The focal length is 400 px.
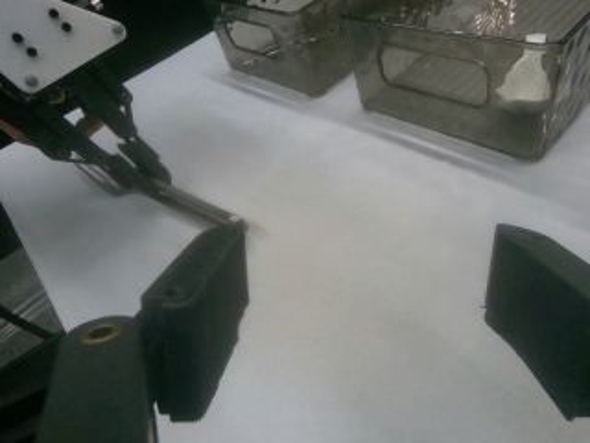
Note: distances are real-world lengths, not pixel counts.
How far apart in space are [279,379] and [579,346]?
0.504 ft

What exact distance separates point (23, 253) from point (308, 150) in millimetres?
1431

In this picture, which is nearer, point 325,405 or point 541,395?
point 541,395

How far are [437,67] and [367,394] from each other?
0.19 metres

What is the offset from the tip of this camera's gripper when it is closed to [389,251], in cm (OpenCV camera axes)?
(3.6, 1.1, 11.6)

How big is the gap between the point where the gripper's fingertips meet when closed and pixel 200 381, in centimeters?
5.7

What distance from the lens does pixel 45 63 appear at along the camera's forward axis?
21.3 cm

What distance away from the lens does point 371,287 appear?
0.21 meters

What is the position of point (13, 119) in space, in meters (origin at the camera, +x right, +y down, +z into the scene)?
(-0.165, -0.061, 0.252)

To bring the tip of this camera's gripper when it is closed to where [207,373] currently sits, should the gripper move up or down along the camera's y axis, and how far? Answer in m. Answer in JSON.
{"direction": "down", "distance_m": 0.021}

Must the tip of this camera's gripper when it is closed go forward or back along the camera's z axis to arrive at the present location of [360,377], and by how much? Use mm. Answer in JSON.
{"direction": "forward", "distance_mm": 74}

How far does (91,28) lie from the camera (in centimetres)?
21.6

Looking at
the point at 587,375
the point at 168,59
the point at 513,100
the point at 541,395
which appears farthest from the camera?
the point at 168,59

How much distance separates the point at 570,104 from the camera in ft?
0.75

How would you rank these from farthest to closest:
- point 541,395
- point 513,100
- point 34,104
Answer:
point 34,104 → point 513,100 → point 541,395

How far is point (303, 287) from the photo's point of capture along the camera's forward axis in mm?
229

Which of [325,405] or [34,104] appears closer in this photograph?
[325,405]

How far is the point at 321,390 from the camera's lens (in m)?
0.19

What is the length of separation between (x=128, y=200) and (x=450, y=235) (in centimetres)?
25.5

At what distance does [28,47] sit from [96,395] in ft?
0.70

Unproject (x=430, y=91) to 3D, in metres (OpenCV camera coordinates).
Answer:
(0.091, -0.087, 0.260)

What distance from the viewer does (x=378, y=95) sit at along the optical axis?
0.30 meters

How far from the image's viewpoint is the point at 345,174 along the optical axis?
283 millimetres

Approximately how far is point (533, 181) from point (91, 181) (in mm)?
357

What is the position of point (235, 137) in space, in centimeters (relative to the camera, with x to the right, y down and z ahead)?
(-5.2, -7.4, 36.0)

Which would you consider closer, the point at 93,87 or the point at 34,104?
the point at 34,104

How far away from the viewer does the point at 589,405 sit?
6.7 centimetres
